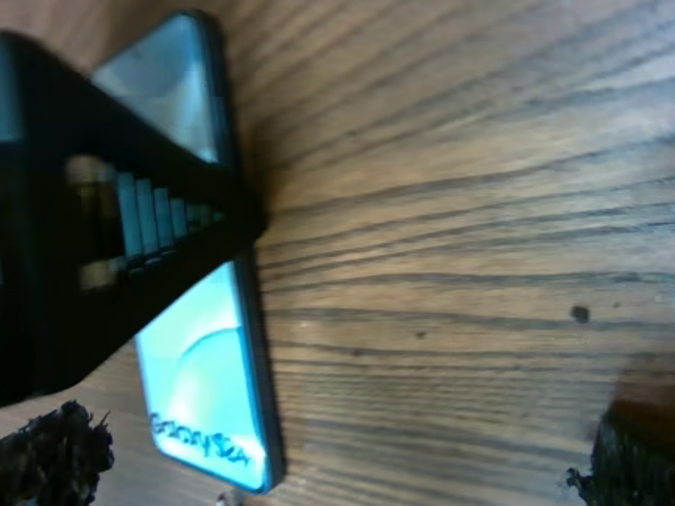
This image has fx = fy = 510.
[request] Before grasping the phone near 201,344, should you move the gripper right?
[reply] nope
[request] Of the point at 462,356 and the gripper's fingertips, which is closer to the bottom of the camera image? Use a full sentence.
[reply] The gripper's fingertips are nearer the bottom of the camera image than the point at 462,356.
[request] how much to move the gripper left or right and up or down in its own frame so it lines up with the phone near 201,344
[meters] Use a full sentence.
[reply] To center the phone near 201,344 on the tool axis, the gripper moves 0.054m to the left and 0.035m down.
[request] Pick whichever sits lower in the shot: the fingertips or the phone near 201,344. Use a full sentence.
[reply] In the shot, the fingertips appear lower than the phone near 201,344.
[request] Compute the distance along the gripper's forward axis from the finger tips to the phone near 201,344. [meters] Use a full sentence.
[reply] The gripper's remaining advance to be level with the phone near 201,344 is 0.078m.
